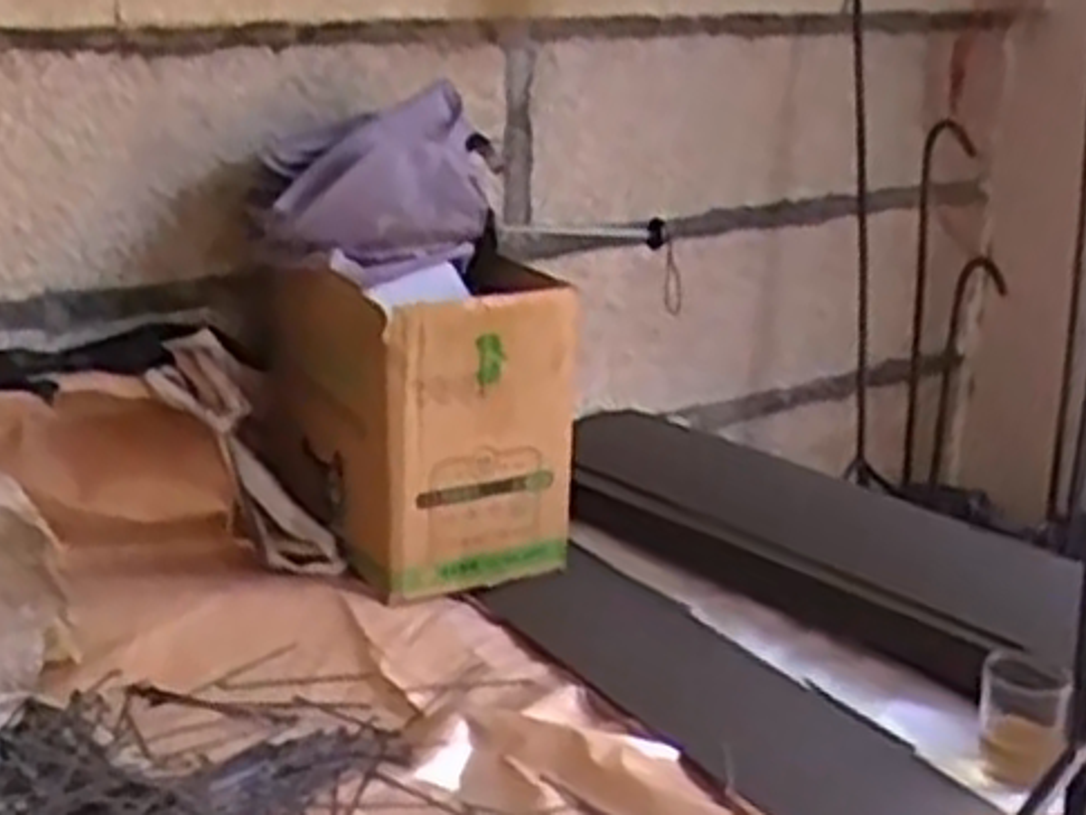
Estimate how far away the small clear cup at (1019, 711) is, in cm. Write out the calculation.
Edges: (1028, 655), (1013, 788)
Physical span ≈ 9.0 cm
Apparent span = √((1028 − 1013)² + (788 − 655)²) = 134 px
Focal length ≈ 1420 px
Distance = focal length × physical span ÷ apparent span = 1420 × 9.0 ÷ 134 = 95.4 cm
